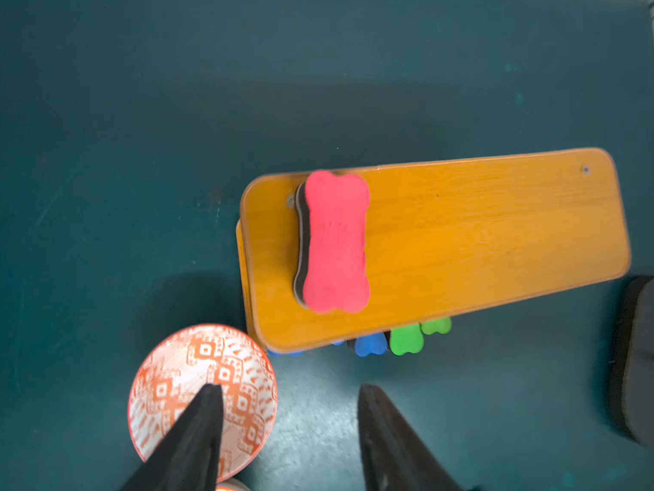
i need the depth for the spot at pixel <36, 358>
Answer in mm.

It's roughly 230 mm from the lens.

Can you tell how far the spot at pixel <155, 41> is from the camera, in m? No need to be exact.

0.28 m, roughly.

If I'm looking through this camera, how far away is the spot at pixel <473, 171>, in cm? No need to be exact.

Approximately 21 cm.

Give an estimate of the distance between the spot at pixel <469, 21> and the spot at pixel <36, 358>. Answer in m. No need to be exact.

The distance is about 0.62 m.

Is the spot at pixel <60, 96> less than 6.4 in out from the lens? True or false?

false

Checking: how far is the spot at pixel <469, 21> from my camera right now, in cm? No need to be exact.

Approximately 41 cm.

